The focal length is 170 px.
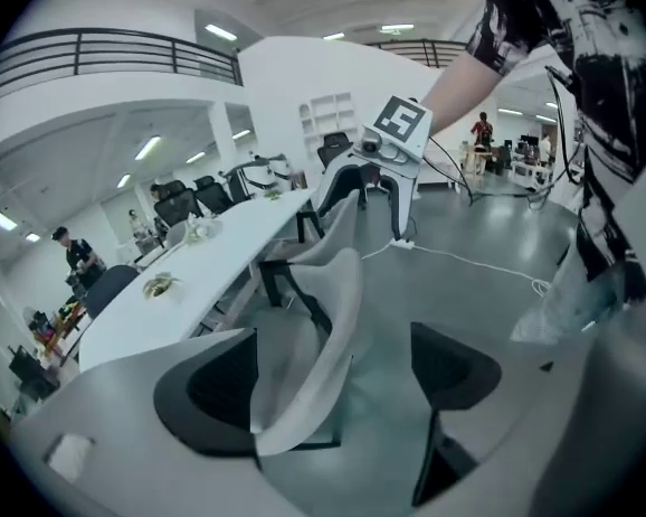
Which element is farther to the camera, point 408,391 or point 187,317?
point 408,391

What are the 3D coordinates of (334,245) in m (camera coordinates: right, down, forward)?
(0.042, -0.046, 0.604)

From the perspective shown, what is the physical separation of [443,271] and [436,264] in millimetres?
95

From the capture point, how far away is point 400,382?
73.2cm

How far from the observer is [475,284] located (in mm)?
992

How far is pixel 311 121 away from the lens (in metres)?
2.548

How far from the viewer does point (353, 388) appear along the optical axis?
784 millimetres

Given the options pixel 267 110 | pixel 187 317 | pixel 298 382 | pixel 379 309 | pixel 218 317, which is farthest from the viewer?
pixel 267 110

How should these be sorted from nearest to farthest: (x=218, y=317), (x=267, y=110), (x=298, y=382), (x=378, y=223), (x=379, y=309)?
(x=298, y=382) → (x=218, y=317) → (x=379, y=309) → (x=378, y=223) → (x=267, y=110)

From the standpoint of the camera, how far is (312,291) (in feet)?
1.748

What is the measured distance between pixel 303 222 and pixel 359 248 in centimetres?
90.6

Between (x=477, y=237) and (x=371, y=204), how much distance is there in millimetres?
1750

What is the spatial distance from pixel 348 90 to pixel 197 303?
3.608 meters

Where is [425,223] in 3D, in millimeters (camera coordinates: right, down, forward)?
(1241, -416, 1818)

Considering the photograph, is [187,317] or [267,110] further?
[267,110]

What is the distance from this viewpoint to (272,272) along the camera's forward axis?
0.599 metres

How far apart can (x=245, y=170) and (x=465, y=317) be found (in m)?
3.071

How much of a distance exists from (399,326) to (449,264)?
735mm

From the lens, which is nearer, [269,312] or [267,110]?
[269,312]

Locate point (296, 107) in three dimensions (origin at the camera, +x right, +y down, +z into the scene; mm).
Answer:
(-536, -2801, 2473)

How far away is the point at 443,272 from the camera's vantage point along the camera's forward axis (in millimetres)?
1184

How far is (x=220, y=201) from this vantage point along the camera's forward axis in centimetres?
219.9

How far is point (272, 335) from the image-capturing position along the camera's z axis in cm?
59.2
